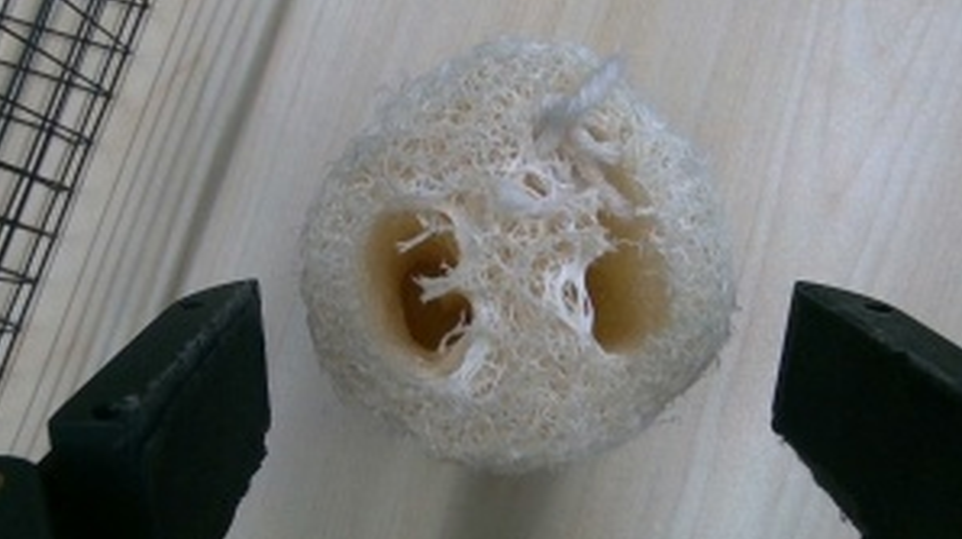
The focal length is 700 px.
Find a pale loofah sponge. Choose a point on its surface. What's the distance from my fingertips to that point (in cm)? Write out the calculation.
Where the fingertips would meet: at (521, 324), depth ≈ 11.4 cm
Pale loofah sponge: at (514, 282), depth ≈ 9.9 cm
Ahead = object depth − fingertip depth = 9.9 − 11.4 = -1.5 cm
Right of the fingertips ≈ -0.2 cm
Down from the fingertips ≈ -0.7 cm
Total distance = √(ahead² + right² + down²) = √((-1.5)² + (-0.2)² + (-0.7)²) = 1.7 cm
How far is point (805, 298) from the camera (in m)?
0.093
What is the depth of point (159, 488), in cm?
6.8
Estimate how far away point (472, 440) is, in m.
0.102
